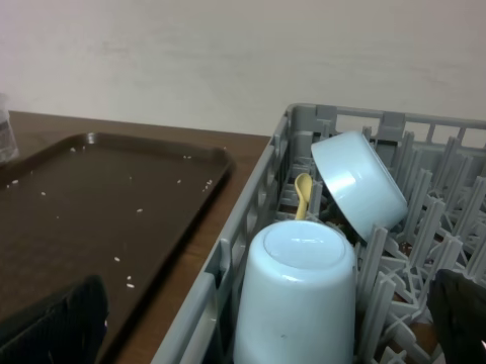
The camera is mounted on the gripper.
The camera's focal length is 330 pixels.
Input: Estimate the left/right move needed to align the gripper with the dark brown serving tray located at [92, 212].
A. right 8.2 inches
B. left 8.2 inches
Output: B.
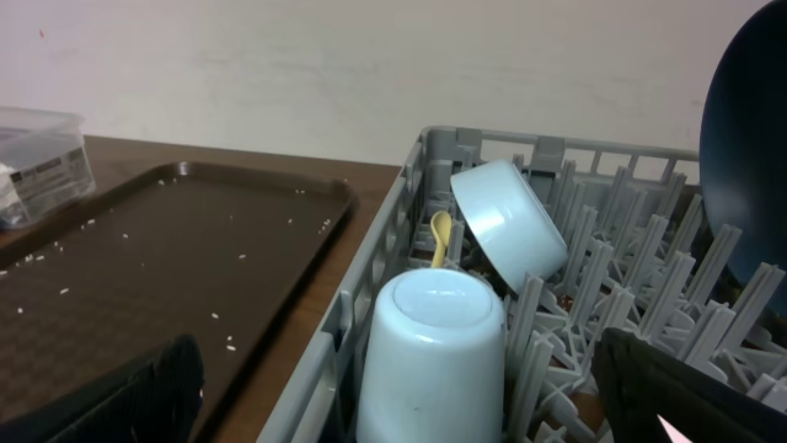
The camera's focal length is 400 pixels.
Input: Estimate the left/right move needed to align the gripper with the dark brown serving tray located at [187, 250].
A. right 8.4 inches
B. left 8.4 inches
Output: B.
